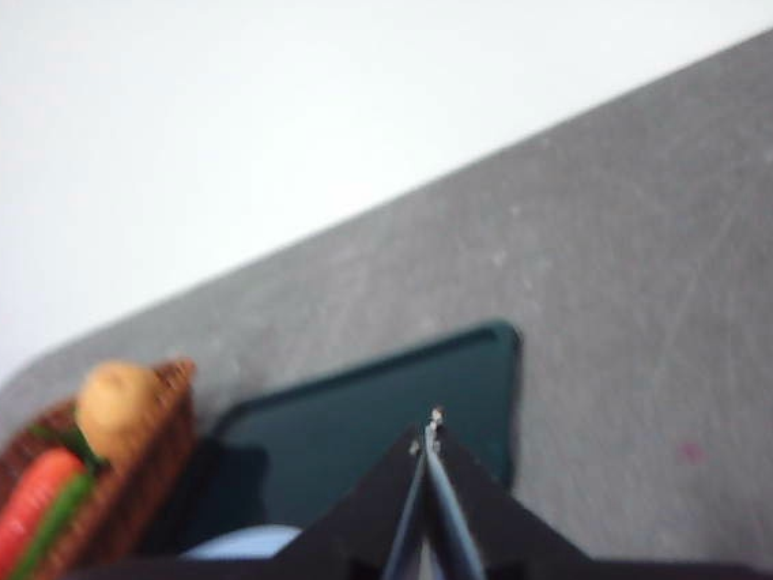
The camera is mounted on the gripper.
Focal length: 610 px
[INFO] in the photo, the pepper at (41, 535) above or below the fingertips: below
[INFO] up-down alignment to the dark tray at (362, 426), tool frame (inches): 5.4 down
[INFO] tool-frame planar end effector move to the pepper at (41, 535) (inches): 10.8 left, then 9.0 down
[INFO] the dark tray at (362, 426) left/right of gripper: left
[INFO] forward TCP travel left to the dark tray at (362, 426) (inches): 9.7
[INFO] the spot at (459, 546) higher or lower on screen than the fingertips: lower
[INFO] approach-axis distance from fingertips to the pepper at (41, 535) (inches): 9.9
